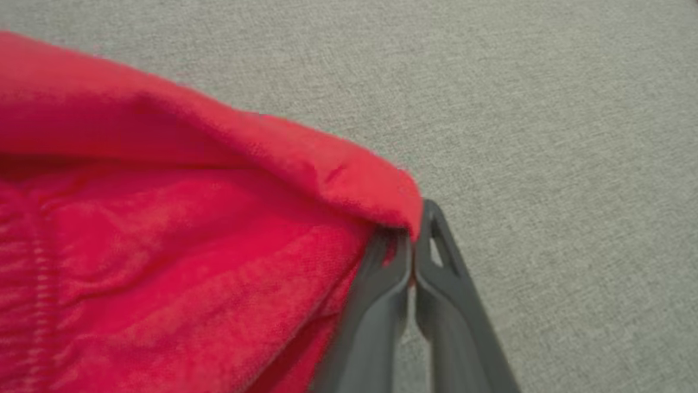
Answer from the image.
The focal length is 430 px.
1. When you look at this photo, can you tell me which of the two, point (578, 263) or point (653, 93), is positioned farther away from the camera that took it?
point (653, 93)
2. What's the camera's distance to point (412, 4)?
21.5 cm
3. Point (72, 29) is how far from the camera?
18.0 cm
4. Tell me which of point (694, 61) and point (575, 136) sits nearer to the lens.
point (575, 136)
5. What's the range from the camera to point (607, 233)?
15.0 cm
